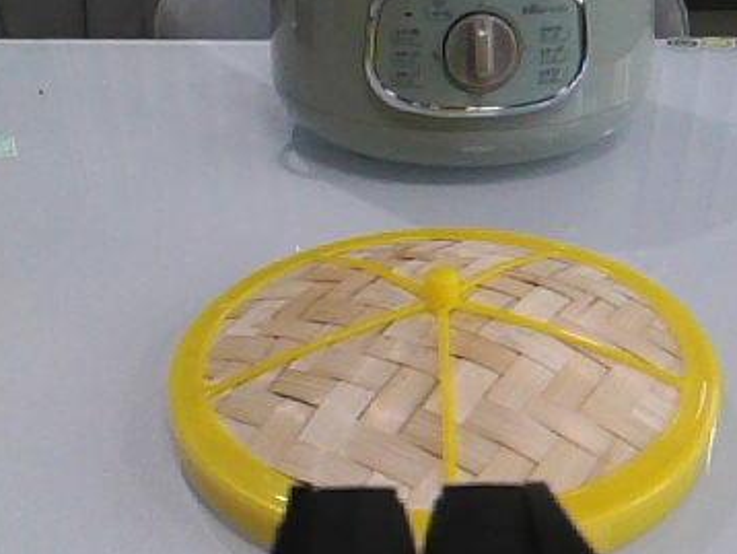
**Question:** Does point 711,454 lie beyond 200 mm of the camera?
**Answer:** Yes

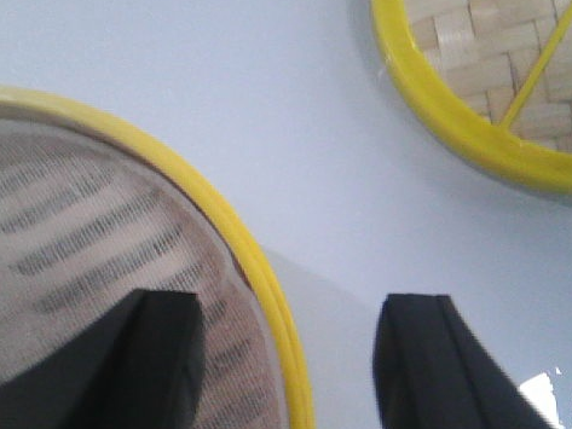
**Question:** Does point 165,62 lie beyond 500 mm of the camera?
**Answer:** No

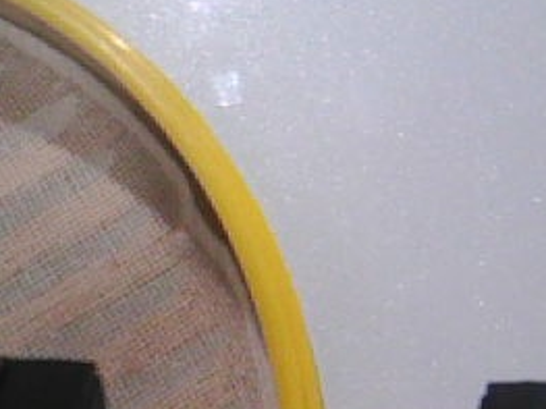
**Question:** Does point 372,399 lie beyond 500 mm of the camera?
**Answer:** No

